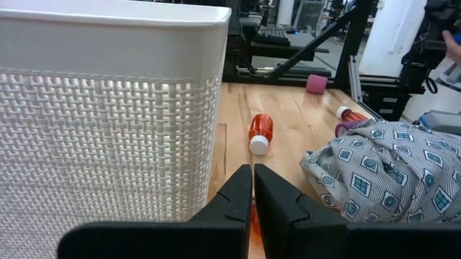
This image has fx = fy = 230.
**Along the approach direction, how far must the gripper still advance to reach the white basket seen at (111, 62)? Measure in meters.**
0.010 m or so.

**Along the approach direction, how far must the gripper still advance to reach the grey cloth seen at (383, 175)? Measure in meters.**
0.110 m or so.

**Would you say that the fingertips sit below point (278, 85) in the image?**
Yes.

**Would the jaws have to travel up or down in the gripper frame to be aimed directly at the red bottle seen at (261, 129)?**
To aim directly at the red bottle seen at (261, 129), the end effector must shift, in its own frame, down.

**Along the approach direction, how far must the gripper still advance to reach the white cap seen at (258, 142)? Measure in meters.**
0.254 m or so.

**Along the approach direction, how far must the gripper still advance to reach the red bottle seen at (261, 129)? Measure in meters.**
0.292 m or so.

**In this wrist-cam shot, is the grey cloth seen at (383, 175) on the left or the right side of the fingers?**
I'm going with right.

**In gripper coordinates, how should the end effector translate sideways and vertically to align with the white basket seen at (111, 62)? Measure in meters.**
Shift 0.064 m to the left and 0.049 m up.

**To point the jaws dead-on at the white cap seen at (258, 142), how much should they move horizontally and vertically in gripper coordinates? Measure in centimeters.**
Aligning the claw with the white cap seen at (258, 142) in the end effector's frame takes 3.0 cm to the right and 9.0 cm down.

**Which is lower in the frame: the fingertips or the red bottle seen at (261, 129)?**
In the frame, the fingertips appear lower than the red bottle seen at (261, 129).

